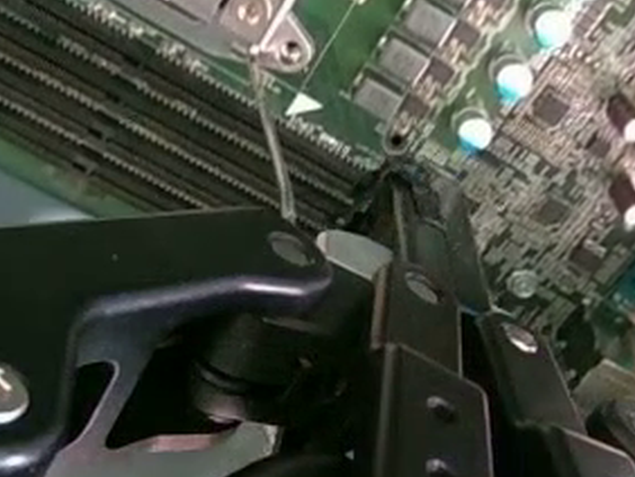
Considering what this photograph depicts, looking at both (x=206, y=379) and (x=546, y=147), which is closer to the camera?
(x=206, y=379)

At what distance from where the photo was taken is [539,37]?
19.4cm

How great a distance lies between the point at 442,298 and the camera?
0.12 m

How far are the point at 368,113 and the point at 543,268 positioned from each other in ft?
0.21

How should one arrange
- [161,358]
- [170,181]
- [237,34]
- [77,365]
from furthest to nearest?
[170,181], [237,34], [161,358], [77,365]

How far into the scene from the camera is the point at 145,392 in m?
0.11

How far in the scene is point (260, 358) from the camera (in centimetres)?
11.0

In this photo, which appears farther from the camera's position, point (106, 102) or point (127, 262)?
point (106, 102)

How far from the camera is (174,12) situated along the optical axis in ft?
0.66

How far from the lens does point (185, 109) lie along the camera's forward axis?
21.3 cm

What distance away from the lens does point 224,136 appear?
0.22 metres

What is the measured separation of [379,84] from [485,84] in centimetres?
2.6

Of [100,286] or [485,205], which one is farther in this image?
[485,205]

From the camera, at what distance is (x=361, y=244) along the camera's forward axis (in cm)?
13.5

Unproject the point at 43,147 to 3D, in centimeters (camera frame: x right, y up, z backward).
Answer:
(-6.6, 2.2, -21.9)

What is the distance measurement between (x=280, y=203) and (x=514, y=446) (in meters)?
0.13

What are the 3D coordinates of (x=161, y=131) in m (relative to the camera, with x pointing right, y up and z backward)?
(-0.037, 0.025, -0.216)

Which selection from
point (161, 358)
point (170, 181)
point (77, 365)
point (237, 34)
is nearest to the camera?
point (77, 365)

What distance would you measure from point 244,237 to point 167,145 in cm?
11.0

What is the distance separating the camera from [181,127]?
0.21 m

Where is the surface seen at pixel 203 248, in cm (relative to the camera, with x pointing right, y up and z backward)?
(-1.3, -0.1, -10.7)

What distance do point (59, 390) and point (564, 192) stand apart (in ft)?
0.55
